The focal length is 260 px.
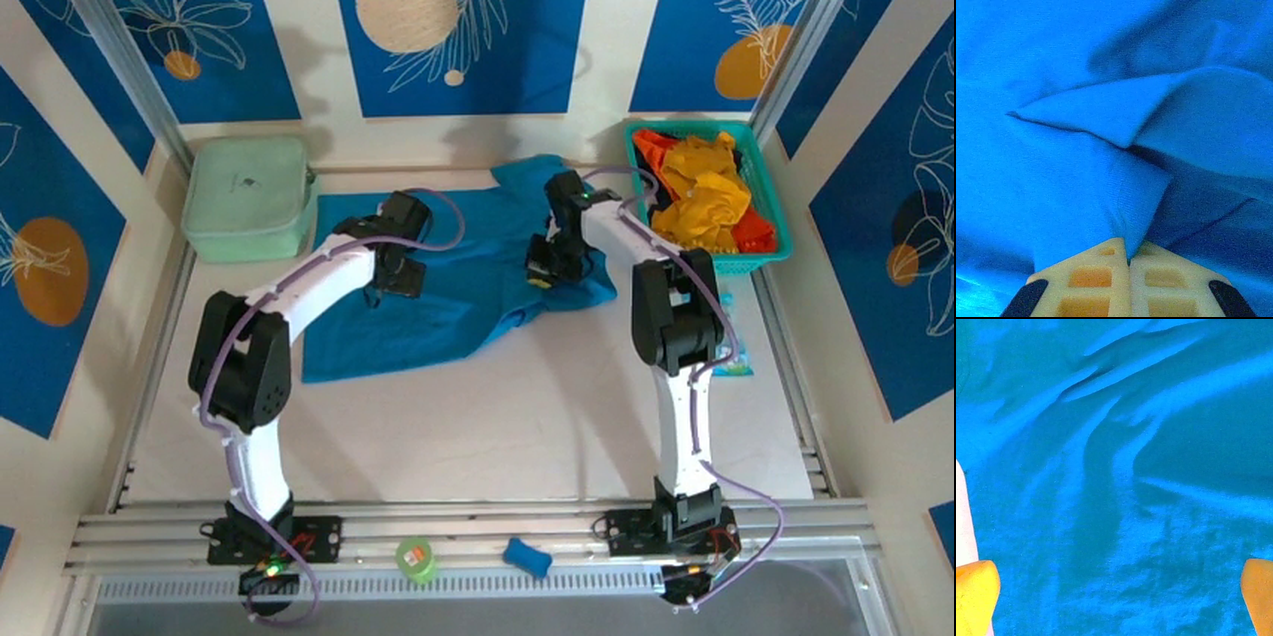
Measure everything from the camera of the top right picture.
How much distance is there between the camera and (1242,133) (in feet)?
0.263

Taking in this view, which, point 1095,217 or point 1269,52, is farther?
point 1095,217

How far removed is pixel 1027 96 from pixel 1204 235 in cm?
9.3

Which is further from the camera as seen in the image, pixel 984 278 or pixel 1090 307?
pixel 984 278

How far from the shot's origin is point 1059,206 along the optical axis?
115mm

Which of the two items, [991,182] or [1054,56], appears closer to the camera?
[1054,56]

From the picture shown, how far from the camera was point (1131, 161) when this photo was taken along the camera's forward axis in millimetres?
94

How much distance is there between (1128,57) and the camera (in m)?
0.090

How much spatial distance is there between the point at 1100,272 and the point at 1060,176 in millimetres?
48

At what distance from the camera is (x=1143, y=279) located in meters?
0.065

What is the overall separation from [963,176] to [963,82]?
0.060m

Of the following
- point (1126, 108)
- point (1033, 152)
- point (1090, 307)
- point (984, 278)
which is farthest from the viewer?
point (984, 278)

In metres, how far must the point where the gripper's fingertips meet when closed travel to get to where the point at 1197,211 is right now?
0.031

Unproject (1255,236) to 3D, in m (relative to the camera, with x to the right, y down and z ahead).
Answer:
(0.053, 0.029, 0.096)

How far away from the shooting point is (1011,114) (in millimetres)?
119

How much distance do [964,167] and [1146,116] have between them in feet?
0.393

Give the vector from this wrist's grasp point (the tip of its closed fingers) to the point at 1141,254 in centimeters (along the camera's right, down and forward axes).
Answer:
(0.3, -0.4, -1.5)

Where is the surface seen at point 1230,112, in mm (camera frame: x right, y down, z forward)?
(36, -15, 79)

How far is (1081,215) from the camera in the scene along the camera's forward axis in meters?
0.109

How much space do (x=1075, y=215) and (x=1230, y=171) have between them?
6.4 centimetres

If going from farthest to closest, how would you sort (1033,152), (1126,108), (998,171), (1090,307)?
1. (998,171)
2. (1033,152)
3. (1126,108)
4. (1090,307)

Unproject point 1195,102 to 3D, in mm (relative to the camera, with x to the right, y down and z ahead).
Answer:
(26, -18, 82)

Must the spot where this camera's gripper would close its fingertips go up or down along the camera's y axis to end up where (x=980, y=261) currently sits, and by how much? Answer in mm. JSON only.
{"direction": "down", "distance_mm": 33}

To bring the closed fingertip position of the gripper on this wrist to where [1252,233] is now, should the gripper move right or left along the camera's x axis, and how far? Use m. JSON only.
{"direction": "right", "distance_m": 0.047}

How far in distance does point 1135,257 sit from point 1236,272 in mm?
48

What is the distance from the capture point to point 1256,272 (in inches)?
3.77

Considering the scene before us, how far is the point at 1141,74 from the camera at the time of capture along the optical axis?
0.090 m
